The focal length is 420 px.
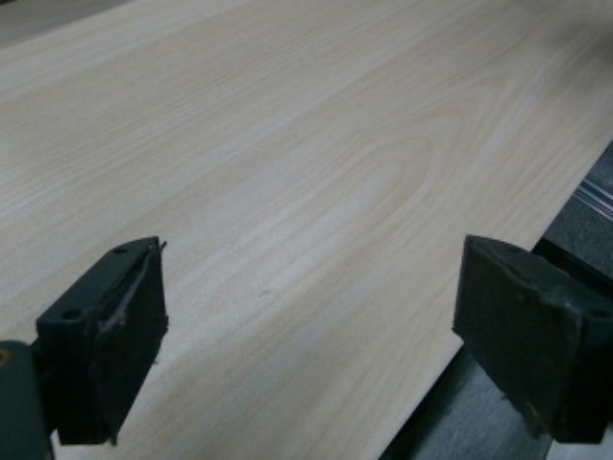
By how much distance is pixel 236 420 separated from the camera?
0.391 feet

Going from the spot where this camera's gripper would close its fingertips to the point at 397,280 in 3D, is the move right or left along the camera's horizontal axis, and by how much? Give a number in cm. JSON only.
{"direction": "right", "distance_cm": 3.2}

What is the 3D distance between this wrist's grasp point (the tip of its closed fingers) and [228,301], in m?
0.04

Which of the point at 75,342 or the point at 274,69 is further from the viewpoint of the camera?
the point at 274,69

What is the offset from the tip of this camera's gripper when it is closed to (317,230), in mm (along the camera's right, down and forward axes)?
(2, -7, 47)

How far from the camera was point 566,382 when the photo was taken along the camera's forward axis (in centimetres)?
6.8

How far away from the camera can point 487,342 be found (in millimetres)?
87

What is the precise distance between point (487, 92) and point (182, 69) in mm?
164

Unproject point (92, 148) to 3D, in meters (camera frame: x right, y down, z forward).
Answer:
(-0.085, -0.032, 0.159)

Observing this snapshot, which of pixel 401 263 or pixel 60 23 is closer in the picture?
pixel 401 263

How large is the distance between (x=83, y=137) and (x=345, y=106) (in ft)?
0.39

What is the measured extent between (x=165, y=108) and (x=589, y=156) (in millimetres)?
213

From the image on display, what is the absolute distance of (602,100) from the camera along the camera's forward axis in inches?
10.09

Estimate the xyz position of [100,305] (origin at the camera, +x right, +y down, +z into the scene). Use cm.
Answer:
(-3.4, 1.3, 6.6)

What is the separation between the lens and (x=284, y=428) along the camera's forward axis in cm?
12.1

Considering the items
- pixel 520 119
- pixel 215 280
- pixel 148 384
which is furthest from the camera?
pixel 520 119

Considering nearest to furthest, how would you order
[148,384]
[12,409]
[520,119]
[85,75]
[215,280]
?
[12,409]
[148,384]
[215,280]
[85,75]
[520,119]

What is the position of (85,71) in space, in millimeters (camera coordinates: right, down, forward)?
(-100, -72, 181)

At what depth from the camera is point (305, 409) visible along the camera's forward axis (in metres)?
0.12

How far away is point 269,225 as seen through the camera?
0.16 metres

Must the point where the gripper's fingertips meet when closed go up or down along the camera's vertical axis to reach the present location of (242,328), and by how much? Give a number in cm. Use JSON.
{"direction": "down", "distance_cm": 2.5}

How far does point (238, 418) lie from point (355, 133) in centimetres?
13.2

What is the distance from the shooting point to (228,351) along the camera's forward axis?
0.13 meters

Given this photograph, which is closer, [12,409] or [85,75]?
[12,409]

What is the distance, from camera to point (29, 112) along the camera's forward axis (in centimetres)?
16.2

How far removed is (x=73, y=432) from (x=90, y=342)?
0.64 inches

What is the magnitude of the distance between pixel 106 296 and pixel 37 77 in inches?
6.09
